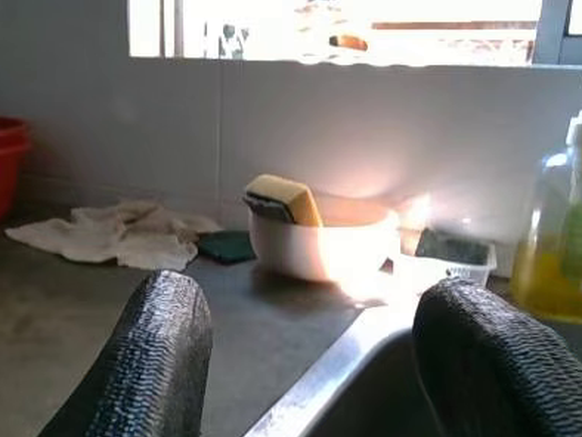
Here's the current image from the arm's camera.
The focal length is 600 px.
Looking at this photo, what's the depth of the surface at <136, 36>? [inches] 28.8 in
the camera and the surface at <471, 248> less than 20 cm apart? no
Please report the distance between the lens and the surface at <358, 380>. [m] 0.378 m
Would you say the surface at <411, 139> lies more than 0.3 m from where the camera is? yes
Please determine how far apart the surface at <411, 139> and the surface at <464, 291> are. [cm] 50.8 cm
